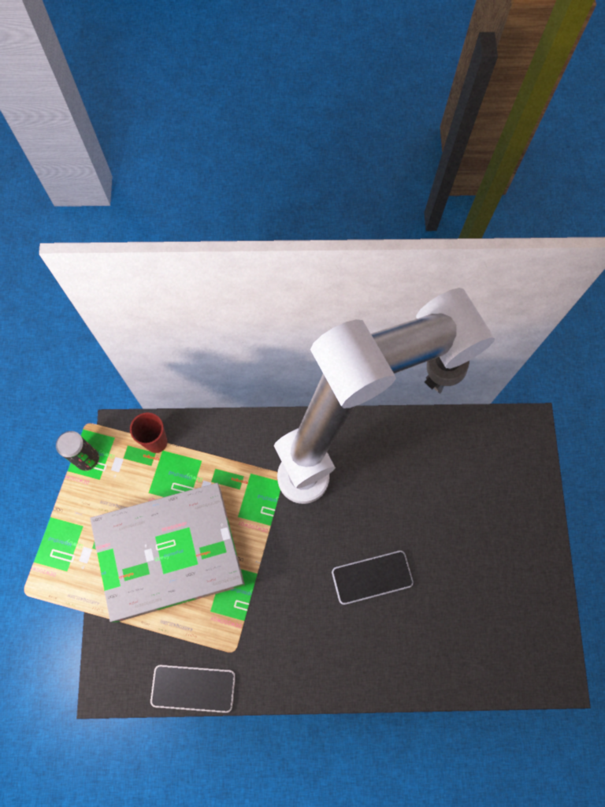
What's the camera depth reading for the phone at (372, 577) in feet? 4.9 ft.
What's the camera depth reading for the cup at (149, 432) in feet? 5.1 ft.
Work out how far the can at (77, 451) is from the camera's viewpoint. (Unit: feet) 4.7 ft.
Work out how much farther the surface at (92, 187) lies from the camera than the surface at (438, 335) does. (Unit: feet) 4.5 ft.
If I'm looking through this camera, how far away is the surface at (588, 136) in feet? 8.6 ft.
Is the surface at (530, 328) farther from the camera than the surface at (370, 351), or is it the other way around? The surface at (530, 328).
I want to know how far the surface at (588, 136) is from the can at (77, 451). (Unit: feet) 7.1 ft.
